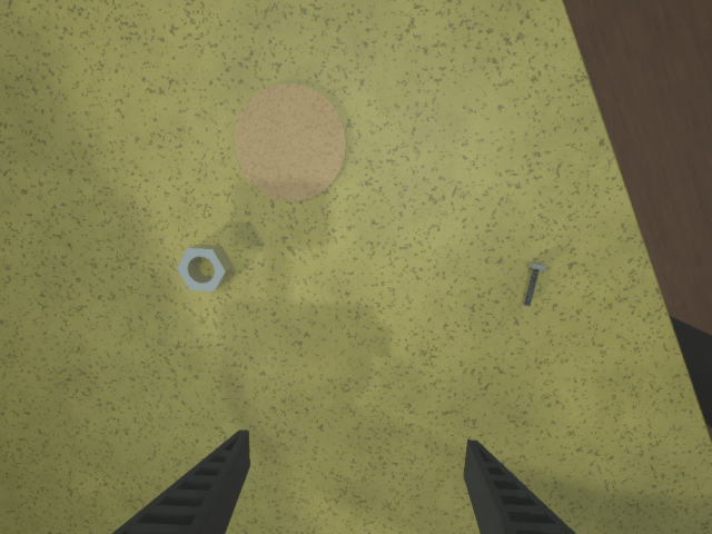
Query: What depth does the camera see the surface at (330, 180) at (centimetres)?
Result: roughly 33 cm
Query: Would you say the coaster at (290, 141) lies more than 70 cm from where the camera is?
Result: no
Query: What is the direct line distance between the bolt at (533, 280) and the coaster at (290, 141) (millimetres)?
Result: roughly 243 mm
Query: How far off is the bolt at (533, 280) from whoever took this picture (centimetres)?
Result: roughly 33 cm
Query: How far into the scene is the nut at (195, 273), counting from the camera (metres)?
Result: roughly 0.35 m
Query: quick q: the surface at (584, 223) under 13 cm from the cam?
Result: no
